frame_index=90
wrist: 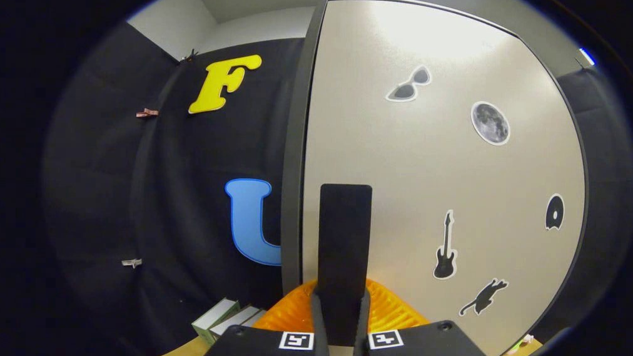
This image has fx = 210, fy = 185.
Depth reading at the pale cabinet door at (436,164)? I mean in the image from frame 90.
approximately 5.0 inches
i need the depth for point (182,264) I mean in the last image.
approximately 23.8 inches
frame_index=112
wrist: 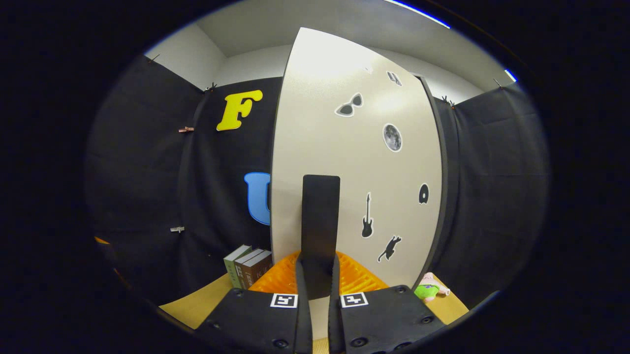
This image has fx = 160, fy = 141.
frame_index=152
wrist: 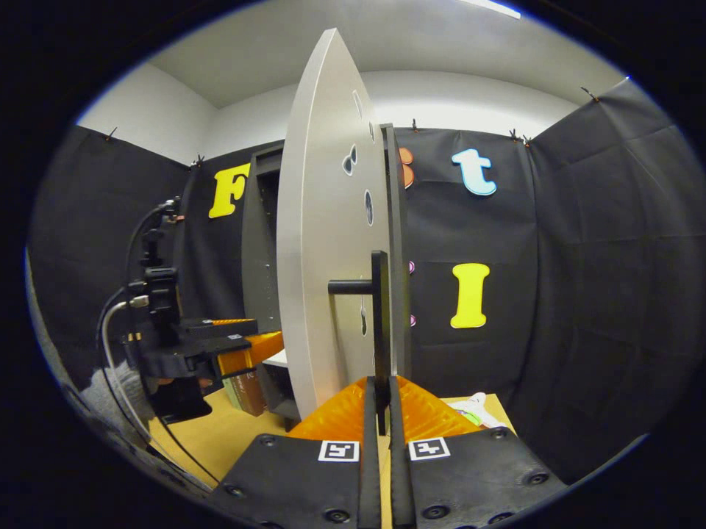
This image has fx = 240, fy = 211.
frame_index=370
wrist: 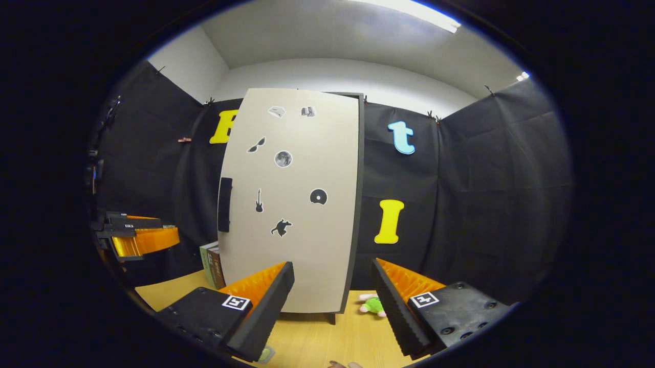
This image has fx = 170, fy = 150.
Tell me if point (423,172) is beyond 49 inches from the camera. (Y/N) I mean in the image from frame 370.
N
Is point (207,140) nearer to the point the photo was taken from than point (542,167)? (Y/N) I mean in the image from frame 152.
N
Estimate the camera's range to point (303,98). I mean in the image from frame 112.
approximately 6.7 inches
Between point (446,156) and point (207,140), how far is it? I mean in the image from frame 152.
approximately 56.7 inches
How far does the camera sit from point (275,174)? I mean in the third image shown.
approximately 21.1 inches
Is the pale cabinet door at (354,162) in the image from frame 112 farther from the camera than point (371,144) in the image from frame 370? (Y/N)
N
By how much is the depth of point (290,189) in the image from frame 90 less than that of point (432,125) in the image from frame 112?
5.0 inches
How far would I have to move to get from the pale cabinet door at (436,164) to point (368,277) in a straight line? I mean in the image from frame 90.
approximately 4.2 inches
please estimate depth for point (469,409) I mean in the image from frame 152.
approximately 19.3 inches
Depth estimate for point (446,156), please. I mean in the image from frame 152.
approximately 34.5 inches
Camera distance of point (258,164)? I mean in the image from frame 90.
approximately 23.8 inches
